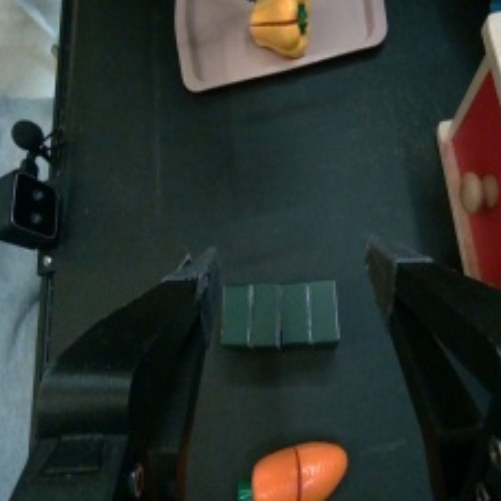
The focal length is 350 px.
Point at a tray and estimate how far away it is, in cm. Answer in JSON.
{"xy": [215, 47], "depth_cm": 38.2}
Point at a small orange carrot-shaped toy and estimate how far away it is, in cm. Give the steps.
Pixel: (310, 471)
Endpoints: (254, 471), (345, 471)
Span in the image = 345 − 254 = 91 px
Actual span ≈ 6.3 cm
Depth = focal length × actual span ÷ span in the image = 350 × 6.3 ÷ 91 = 24.2 cm
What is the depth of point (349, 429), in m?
0.263
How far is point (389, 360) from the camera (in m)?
0.275
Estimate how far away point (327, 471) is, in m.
0.236
